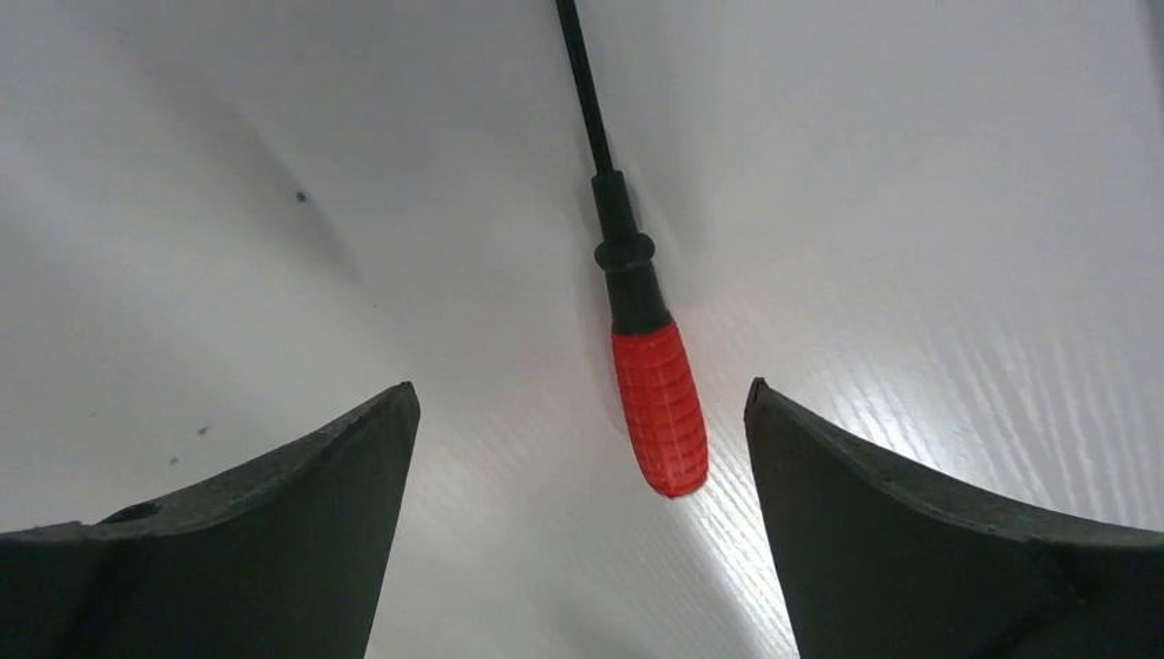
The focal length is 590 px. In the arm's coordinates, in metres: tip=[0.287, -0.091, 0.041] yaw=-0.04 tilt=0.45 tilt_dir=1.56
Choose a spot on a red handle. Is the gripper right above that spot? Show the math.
Red handle: pixel (656, 383)
Spot straight below the gripper: (582, 337)
Gap right in the picture: about 0.021 m
Gap up in the picture: about -0.004 m
Picture right, in the arm's axes = (cos(yaw), sin(yaw)) = (cos(-0.04), sin(-0.04)) = (0.999, -0.040)
Picture up, in the arm's axes = (-sin(yaw), cos(yaw)) = (0.040, 0.999)
Move = gap right * picture right + gap up * picture up = 0.021 * (0.999, -0.040) + (-0.004) * (0.040, 0.999) = (0.021, -0.005) m
Target = tip + move = (0.287, -0.091) + (0.021, -0.005) = (0.308, -0.096) m
Distance to move = sqrt(0.021^2 + (-0.005)^2) = 0.022 m
Lined up (within 0.02 m)? 0.022 >= 0.02, so no
